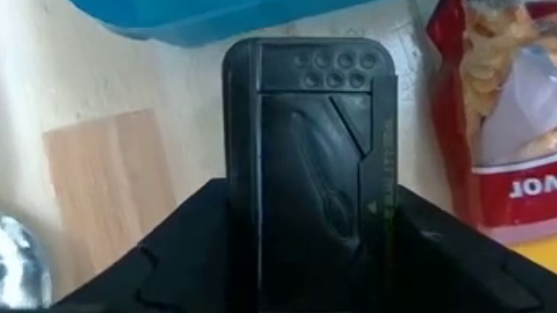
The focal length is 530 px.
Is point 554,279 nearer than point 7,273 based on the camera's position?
Yes

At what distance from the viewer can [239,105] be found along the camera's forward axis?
9.3 cm

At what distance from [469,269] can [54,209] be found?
0.142m

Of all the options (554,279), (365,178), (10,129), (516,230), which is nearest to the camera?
(554,279)

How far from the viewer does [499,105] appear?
5.86 inches

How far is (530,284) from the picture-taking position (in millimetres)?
67

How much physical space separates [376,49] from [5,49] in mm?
134

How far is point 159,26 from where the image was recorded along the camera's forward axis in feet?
0.358

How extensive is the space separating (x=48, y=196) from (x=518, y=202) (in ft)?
0.469

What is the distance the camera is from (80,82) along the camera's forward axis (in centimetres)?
17.3

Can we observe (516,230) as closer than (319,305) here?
No

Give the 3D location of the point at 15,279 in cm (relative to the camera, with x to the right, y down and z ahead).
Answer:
(-7.9, 3.7, 15.9)

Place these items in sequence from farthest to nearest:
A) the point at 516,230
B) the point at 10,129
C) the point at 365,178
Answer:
the point at 10,129 > the point at 516,230 > the point at 365,178

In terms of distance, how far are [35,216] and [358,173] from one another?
0.408ft

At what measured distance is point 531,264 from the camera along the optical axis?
2.85 inches

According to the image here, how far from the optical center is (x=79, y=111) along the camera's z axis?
0.173 metres

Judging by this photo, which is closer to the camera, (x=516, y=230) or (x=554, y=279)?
(x=554, y=279)

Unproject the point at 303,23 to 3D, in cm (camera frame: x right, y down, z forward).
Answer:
(0.8, -4.5, 17.8)

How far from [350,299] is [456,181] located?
0.089m

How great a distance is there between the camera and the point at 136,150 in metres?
0.175

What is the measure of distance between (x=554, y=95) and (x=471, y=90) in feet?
0.072

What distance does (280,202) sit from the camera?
92 mm

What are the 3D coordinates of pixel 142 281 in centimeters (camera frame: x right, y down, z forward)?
(-1.7, 1.5, 6.6)
